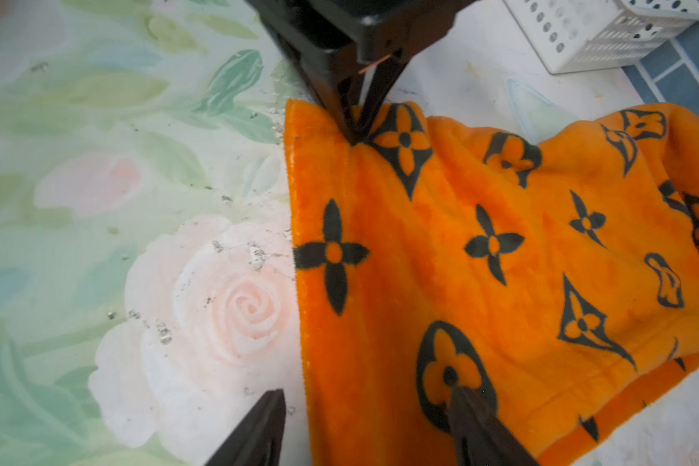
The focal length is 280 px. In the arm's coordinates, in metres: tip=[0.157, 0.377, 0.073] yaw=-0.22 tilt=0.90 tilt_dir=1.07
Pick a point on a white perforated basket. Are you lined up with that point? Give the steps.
White perforated basket: at (587, 27)
Spot straight below the gripper: (327, 386)
Gap right in the image ≈ 0.255 m
Gap up in the image ≈ 0.323 m
Image right, in the arm's axes = (cos(yaw), sin(yaw)) = (cos(-0.22), sin(-0.22)) = (0.976, -0.218)
Image up, in the arm's axes = (-sin(yaw), cos(yaw)) = (0.218, 0.976)
Move = gap right · image right + gap up · image up = 0.255 · (0.976, -0.218) + 0.323 · (0.218, 0.976) = (0.319, 0.260) m
New position = tip + move = (0.157, 0.377) + (0.319, 0.260) = (0.476, 0.637) m
Distance to move = √(0.319² + 0.260²) = 0.412 m
Lined up (within 0.02 m)? 0.412 ≥ 0.02, so no
